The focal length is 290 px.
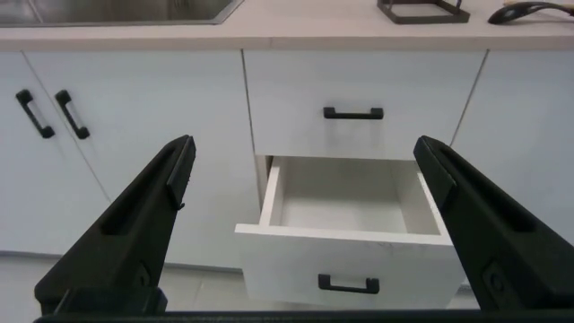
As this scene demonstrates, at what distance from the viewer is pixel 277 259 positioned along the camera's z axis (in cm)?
49.5

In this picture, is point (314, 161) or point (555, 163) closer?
point (555, 163)

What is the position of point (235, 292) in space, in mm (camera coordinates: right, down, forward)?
(-156, 386, 911)

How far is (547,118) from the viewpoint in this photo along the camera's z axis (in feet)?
1.681

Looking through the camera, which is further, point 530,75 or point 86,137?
point 86,137

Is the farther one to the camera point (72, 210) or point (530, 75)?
point (72, 210)

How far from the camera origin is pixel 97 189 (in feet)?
2.344

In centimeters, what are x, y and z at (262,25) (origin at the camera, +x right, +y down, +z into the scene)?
(-4.1, -23.8, 50.0)

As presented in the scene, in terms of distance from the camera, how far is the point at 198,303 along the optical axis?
2.930 feet

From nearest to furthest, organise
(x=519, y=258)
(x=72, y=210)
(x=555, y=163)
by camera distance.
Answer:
(x=519, y=258)
(x=555, y=163)
(x=72, y=210)

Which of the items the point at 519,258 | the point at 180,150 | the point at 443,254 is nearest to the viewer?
the point at 519,258

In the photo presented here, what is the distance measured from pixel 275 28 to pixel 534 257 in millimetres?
484

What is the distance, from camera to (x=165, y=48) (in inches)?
18.40

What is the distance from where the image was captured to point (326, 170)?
32.17 inches

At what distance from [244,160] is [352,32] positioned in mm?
316

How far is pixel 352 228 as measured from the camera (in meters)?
0.682

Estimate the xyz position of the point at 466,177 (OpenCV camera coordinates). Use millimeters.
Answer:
(66, 4, 107)

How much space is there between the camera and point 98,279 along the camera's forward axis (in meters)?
0.067

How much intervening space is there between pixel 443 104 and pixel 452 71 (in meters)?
0.059

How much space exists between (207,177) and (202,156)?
5.6 cm

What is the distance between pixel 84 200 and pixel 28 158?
0.489 ft

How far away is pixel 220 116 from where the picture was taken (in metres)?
0.558

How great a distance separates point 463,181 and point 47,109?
733mm
